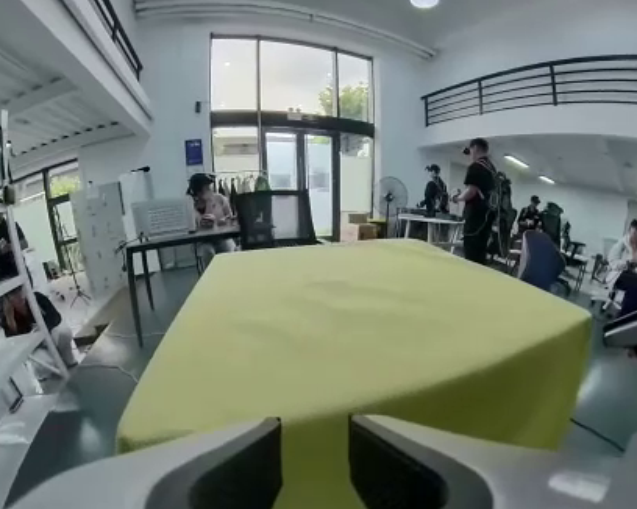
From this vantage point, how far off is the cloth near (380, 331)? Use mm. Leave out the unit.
257
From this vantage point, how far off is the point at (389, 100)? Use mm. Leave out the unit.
4818
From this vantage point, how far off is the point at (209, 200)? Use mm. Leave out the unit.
2027
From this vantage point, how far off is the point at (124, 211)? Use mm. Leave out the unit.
3083
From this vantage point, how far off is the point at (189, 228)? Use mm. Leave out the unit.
1544
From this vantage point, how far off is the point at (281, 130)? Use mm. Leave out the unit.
4359
